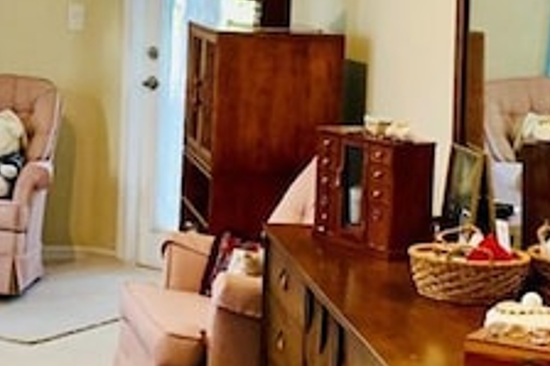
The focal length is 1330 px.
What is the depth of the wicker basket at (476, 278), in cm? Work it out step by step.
Edges: (408, 264), (526, 281)
Physical span ≈ 24.2 cm
Apparent span = √((526 - 408)² + (281 - 264)²) = 119 px
Distance from the camera = focal length × physical span / apparent span = 1330 × 24.2 / 119 = 270.5 cm
